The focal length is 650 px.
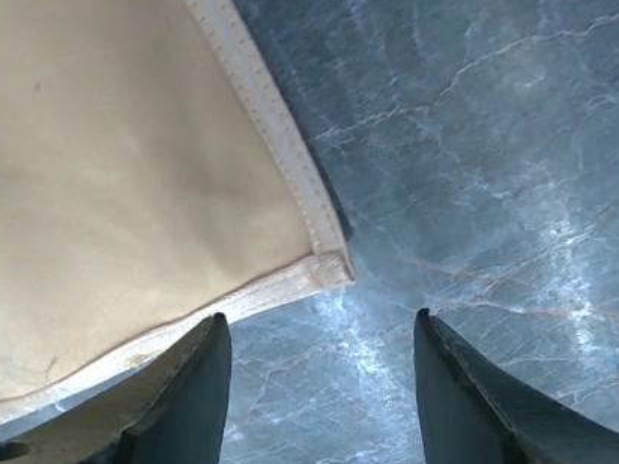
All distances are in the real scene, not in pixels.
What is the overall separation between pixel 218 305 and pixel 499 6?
98 mm

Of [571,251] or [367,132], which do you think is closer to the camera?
[367,132]

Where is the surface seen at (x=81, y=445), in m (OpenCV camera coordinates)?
(-0.027, 0.026, 0.077)

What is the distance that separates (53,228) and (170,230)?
27 mm

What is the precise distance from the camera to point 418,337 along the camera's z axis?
14.4cm

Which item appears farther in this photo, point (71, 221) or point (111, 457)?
point (71, 221)

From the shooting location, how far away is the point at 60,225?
15.3 centimetres

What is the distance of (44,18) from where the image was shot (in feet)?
0.403

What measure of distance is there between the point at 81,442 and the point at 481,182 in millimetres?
104

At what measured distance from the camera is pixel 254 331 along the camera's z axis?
0.178m

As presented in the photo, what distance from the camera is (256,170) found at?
14.5cm

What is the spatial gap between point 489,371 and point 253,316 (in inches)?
3.21

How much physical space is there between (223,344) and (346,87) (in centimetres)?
5.9

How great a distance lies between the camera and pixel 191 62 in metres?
0.129

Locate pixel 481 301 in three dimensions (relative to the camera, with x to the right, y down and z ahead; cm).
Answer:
(4.7, 1.9, 17.3)

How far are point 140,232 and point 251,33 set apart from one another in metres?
0.056

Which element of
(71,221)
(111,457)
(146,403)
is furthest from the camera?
(71,221)

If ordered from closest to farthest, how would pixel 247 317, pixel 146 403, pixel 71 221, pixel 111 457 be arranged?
pixel 111 457
pixel 146 403
pixel 71 221
pixel 247 317

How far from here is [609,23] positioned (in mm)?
126

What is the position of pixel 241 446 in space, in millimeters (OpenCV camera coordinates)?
(-23, 72, 214)

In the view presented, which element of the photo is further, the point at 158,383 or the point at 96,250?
the point at 96,250

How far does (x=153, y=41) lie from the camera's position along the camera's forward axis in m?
0.126

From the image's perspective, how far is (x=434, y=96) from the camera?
135 mm
